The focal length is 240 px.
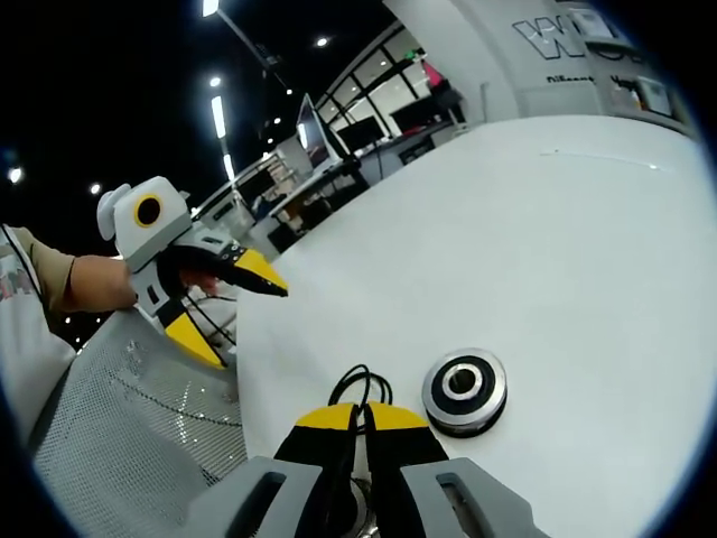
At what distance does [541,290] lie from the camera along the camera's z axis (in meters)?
0.126

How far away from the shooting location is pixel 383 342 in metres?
0.172

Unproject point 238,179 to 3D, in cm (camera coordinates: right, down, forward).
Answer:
(-245.7, -207.7, 393.7)

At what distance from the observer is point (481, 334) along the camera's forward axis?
132mm

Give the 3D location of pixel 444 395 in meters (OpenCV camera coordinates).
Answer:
(0.039, 0.053, 0.099)

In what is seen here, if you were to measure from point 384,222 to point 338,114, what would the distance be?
14.490 ft

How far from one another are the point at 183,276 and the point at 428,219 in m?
0.298

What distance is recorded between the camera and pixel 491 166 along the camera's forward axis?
13.21 inches

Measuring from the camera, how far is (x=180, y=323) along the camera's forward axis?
12.1 cm

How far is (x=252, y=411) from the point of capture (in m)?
0.178

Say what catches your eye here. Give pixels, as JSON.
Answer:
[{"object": "ring", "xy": [359, 387]}, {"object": "mesh chair", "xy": [124, 426]}]

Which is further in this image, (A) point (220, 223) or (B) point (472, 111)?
(A) point (220, 223)

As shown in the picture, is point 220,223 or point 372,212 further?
point 220,223

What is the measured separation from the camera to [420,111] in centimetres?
217.0

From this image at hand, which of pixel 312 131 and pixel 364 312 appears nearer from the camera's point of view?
pixel 364 312

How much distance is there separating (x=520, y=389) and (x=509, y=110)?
1947 mm

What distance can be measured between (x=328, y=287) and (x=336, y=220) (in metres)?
0.283

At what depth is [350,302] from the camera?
0.237 metres
